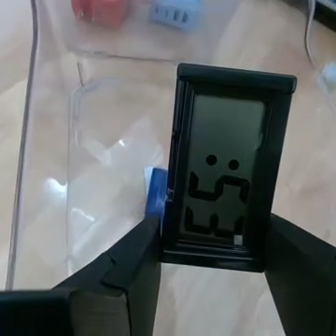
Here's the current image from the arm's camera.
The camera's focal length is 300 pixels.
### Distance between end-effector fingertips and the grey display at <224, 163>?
Roughly 2.5 centimeters.

